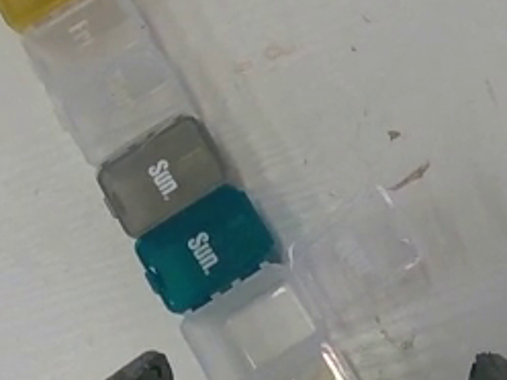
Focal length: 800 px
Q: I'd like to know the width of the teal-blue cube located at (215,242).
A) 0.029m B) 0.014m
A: A)
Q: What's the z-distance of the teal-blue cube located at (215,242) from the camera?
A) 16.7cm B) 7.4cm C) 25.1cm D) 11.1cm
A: C)
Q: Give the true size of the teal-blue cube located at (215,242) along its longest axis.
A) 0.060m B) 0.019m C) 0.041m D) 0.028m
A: C)
